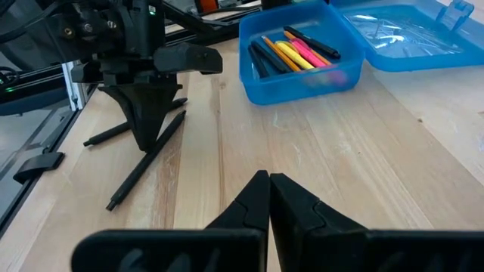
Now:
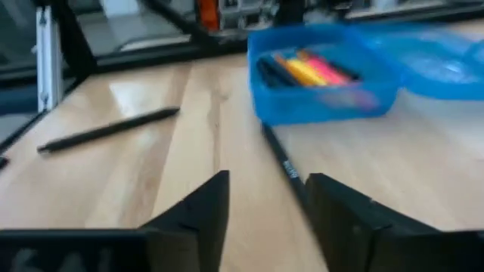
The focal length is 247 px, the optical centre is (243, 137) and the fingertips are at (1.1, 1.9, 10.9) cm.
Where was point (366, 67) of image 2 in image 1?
[341, 45]
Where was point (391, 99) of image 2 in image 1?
[357, 76]
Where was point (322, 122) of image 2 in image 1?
[302, 98]
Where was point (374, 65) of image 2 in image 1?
[347, 44]
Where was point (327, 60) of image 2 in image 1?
[309, 40]
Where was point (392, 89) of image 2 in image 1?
[358, 68]
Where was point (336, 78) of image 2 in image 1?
[316, 58]
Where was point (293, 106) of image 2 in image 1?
[277, 90]
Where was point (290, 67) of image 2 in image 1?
[277, 49]
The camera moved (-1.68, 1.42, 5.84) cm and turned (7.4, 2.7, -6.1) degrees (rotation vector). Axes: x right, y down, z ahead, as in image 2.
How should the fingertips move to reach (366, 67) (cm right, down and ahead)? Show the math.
In image 1: (341, 45)
Lens distortion: small
Corrected for the turn = (341, 45) rotated by (-7.4, -2.7, 6.1) degrees = (332, 91)
Disparity in x = 332 - 366 = -34 px
Pixels from centre = 332 - 243 = 89 px
Depth = (focal length · move right - pixels from centre · move ahead) / disparity = (247 · (-1.68) - 89 · 5.84) / (-34) = (-414.96 - 519.76) / (-34) = -934.72 / (-34) = 27.5 cm
Right of the camera ≈ 13.8 cm
Down from the camera ≈ -7.9 cm
Offset = (right, down, depth) - fingertips = (13.8, -7.9, 27.5) - (1.1, 1.9, 10.9) = (12.7, -9.8, 16.6) cm
If I closed now, would that point be between the fingertips? no
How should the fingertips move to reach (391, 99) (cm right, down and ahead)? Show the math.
In image 1: (357, 76)
Lens distortion: small
Corrected for the turn = (357, 76) rotated by (-7.4, -2.7, 6.1) degrees = (345, 121)
Disparity in x = 345 - 391 = -46 px
Pixels from centre = 345 - 243 = 102 px
Depth = (focal length · move right - pixels from centre · move ahead) / disparity = (247 · (-1.68) - 102 · 5.84) / (-46) = (-414.96 - 595.68) / (-46) = -1010.64 / (-46) = 22.0 cm
Right of the camera ≈ 13.3 cm
Down from the camera ≈ -3.5 cm
Offset = (right, down, depth) - fingertips = (13.3, -3.5, 22.0) - (1.1, 1.9, 10.9) = (12.2, -5.4, 11.1) cm
If I closed now, would that point be between the fingertips? no
